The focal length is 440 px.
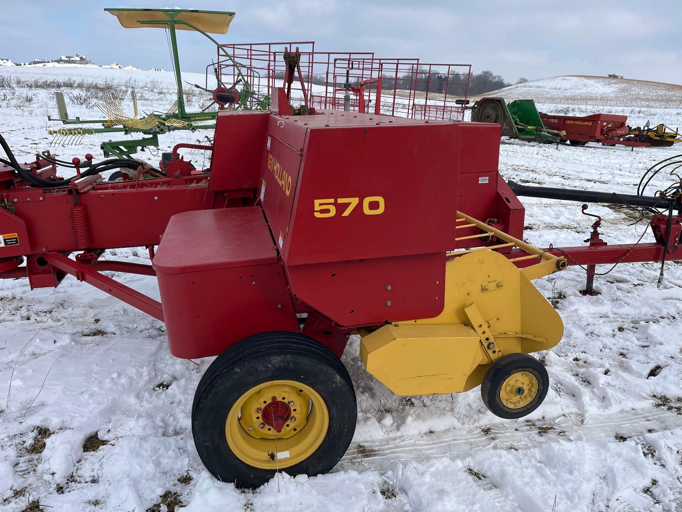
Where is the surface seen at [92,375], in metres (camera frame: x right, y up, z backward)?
(-1.94, -0.94, -3.47)

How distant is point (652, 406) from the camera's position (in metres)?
3.26

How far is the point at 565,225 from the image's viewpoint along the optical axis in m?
7.45

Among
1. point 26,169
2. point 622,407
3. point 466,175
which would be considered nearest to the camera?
point 622,407

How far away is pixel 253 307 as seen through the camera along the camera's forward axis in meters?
2.60

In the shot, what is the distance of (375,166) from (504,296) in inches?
53.5

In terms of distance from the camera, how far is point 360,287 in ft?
7.87

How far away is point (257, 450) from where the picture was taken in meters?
2.56

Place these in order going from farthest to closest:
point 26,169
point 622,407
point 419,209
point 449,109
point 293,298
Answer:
point 449,109, point 26,169, point 622,407, point 293,298, point 419,209

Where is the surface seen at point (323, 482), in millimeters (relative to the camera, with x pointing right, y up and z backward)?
(-101, -1300, -2543)

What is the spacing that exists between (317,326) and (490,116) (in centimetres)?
1520

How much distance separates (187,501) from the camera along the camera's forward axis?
2408 millimetres

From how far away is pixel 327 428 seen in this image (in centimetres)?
253

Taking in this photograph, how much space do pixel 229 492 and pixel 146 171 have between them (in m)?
3.61

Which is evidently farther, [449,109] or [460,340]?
[449,109]

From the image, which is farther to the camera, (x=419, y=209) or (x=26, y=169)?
(x=26, y=169)

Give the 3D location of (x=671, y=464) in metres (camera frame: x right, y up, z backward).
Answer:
(2.01, -1.27, -2.70)

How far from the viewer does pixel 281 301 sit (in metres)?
2.65

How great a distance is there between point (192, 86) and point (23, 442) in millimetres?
36257

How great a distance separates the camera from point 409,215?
2.25 meters

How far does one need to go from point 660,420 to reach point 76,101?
24.0m

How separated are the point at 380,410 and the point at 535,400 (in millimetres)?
1043

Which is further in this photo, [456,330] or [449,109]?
[449,109]
